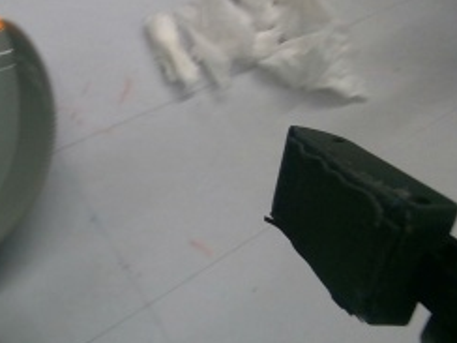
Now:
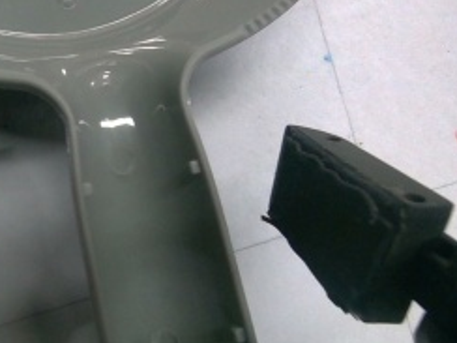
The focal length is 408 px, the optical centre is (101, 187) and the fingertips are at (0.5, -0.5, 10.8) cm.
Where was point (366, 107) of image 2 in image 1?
[126, 242]
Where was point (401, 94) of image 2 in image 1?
[147, 227]
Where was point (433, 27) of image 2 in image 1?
[158, 179]
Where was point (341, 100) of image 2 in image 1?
[109, 242]
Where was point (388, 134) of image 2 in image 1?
[145, 254]
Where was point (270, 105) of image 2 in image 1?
[60, 259]
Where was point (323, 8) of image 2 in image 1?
[83, 190]
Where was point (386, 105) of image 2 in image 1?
[139, 237]
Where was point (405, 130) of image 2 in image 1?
[156, 249]
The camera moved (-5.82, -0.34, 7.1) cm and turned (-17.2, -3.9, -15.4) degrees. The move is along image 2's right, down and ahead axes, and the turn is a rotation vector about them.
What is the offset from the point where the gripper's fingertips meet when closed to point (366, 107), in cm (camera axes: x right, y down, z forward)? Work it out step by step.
Match in image 1: (126, 242)
Lens distortion: small
Without the rotation = (126, 242) rotated by (17.2, 3.9, 15.4) degrees = (155, 129)
Shift in x = 155 - 366 = -211 px
Pixels from centre = 155 - 101 = 54 px
Depth = (focal length × move right - pixels from centre × move ahead) / shift = (408 × (-5.82) - 54 × 7.1) / (-211) = (-2374.56 - 383.4) / (-211) = -2757.96 / (-211) = 13.1 cm
Right of the camera = (x - centre x) × depth / focal length = (366 - 101) × 13.1 / 408 = 8.5 cm
Down from the camera = (y - centre y) × depth / focal length = (107 - 187) × 13.1 / 408 = -2.6 cm
From the fingertips = (right, down, depth) - fingertips = (8.5, -2.6, 13.1) - (0.5, -0.5, 10.8) = (8.0, -2.1, 2.3) cm
Between the fingers? no
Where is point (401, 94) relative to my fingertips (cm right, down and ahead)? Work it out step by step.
Match in image 1: (147, 227)
Lens distortion: small
Without the rotation = (147, 227) rotated by (17.2, 3.9, 15.4) degrees = (180, 120)
Shift in x = 180 - 401 = -221 px
Pixels from centre = 180 - 101 = 79 px
Depth = (focal length × move right - pixels from centre × move ahead) / shift = (408 × (-5.82) - 79 × 7.1) / (-221) = (-2374.56 - 560.9) / (-221) = -2935.46 / (-221) = 13.3 cm
Right of the camera = (x - centre x) × depth / focal length = (401 - 101) × 13.3 / 408 = 9.8 cm
Down from the camera = (y - centre y) × depth / focal length = (94 - 187) × 13.3 / 408 = -3.0 cm
From the fingertips = (right, down, depth) - fingertips = (9.8, -3.0, 13.3) - (0.5, -0.5, 10.8) = (9.3, -2.5, 2.5) cm
Between the fingers? no
